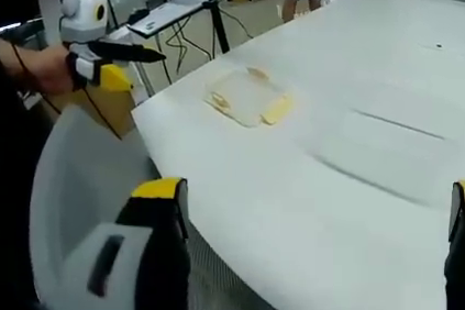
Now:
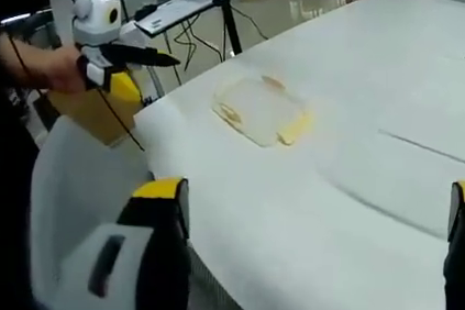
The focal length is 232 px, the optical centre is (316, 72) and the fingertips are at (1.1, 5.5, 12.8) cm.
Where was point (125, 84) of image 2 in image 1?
[115, 74]
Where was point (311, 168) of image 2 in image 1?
[295, 146]
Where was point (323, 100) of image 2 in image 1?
[306, 87]
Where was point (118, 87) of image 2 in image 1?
[107, 78]
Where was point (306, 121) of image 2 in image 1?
[289, 105]
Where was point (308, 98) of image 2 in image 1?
[291, 86]
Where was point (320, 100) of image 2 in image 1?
[303, 87]
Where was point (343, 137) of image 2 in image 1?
[321, 117]
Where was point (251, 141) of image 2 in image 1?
[238, 123]
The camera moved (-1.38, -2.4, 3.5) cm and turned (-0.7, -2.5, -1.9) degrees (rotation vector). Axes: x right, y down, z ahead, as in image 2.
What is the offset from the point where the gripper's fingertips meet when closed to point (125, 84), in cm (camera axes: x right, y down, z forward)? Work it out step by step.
Match in image 1: (115, 74)
Lens distortion: too large to triangulate
Estimated depth: about 19.9 cm
Right of the camera: about -21.9 cm
Down from the camera: about 1.3 cm
From the fingertips = (right, down, depth) - fingertips = (-21.9, 1.3, 19.9) - (1.1, 5.5, 12.8) = (-23.0, -4.2, 7.1) cm
If I closed now, would that point be between the fingertips? no
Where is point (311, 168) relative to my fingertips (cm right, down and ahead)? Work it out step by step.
Match in image 1: (295, 146)
Lens distortion: too large to triangulate
Estimated depth: about 27.0 cm
Right of the camera: about -0.6 cm
Down from the camera: about 11.9 cm
From the fingertips = (right, down, depth) - fingertips = (-0.6, 11.9, 27.0) - (1.1, 5.5, 12.8) = (-1.7, 6.4, 14.2) cm
If I closed now, would that point be between the fingertips? no
